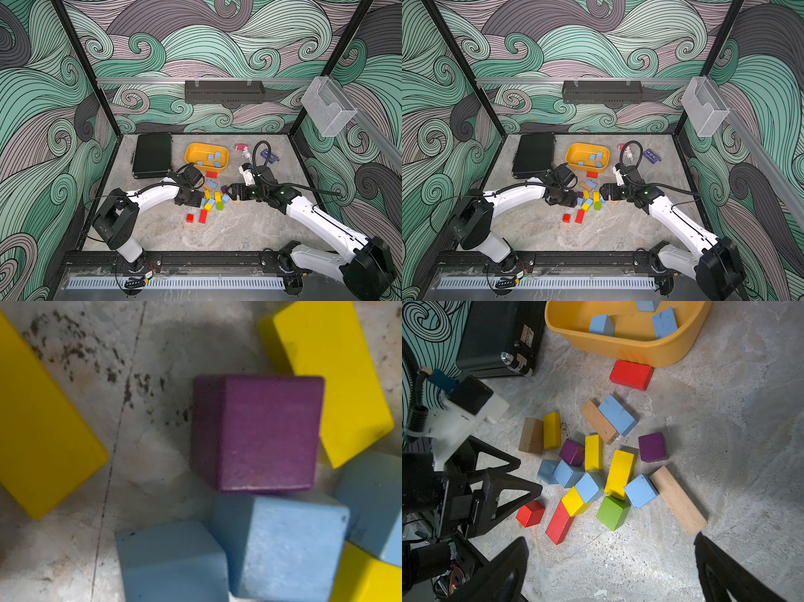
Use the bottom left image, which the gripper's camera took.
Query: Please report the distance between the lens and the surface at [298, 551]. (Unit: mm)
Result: 112
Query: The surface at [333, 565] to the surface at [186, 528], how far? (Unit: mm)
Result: 45
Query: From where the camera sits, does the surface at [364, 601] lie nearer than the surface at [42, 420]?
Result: no
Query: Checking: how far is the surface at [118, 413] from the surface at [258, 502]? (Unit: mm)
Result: 51
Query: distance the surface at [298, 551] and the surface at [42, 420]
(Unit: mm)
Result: 80
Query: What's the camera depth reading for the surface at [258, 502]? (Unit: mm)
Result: 106
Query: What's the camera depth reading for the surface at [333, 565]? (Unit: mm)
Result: 116
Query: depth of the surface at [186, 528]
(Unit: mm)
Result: 123
